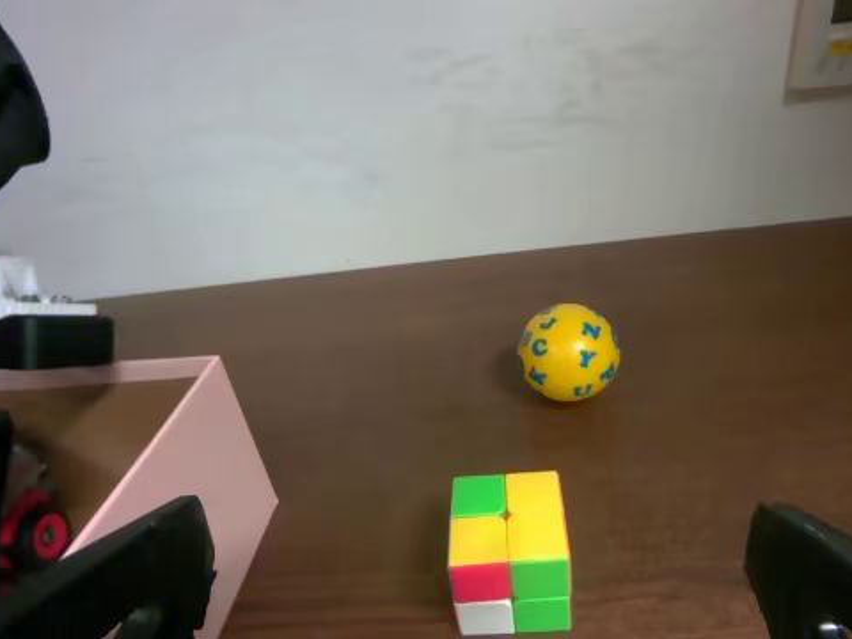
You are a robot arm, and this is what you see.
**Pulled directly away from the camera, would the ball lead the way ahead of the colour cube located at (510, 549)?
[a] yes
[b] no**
[a] yes

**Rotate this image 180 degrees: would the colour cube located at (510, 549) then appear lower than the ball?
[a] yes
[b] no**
[b] no

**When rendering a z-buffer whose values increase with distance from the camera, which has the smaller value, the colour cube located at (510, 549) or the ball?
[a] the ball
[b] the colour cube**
[b] the colour cube

